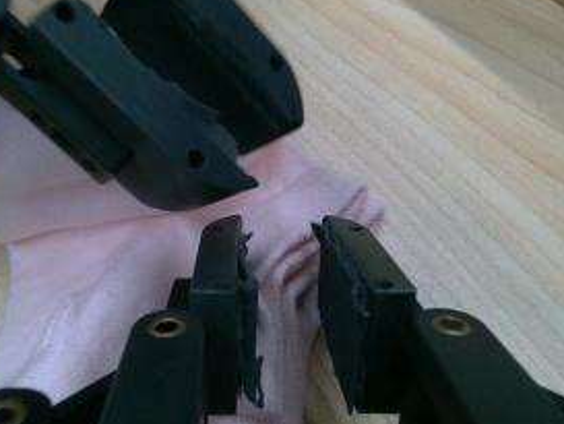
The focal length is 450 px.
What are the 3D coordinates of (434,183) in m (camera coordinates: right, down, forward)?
(0.043, -0.008, 0.131)

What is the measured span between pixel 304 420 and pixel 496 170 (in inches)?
3.47

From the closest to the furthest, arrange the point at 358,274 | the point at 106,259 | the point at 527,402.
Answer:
the point at 527,402
the point at 358,274
the point at 106,259

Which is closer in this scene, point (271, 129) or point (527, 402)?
point (527, 402)

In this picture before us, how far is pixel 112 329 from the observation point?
8.9 centimetres

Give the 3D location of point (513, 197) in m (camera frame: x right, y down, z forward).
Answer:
(0.063, -0.004, 0.129)

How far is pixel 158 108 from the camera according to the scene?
2.63 inches

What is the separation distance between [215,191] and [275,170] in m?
0.047

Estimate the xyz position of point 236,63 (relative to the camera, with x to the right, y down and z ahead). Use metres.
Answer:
(-0.008, -0.026, 0.078)

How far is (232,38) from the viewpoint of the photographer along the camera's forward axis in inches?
3.04

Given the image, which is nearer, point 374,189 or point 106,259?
point 106,259

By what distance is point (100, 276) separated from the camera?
0.323ft

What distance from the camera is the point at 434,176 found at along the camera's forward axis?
13.2 centimetres

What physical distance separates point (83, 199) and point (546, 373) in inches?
4.75

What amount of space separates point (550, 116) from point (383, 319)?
0.110m

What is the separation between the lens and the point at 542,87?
0.148 m

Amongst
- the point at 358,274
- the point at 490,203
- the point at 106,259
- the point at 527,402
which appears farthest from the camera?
the point at 490,203

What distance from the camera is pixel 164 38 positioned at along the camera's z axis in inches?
3.17

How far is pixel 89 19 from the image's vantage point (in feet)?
0.204

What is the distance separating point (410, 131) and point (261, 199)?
0.058 metres

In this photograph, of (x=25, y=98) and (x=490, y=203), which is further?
(x=490, y=203)

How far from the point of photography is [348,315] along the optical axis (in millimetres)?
74
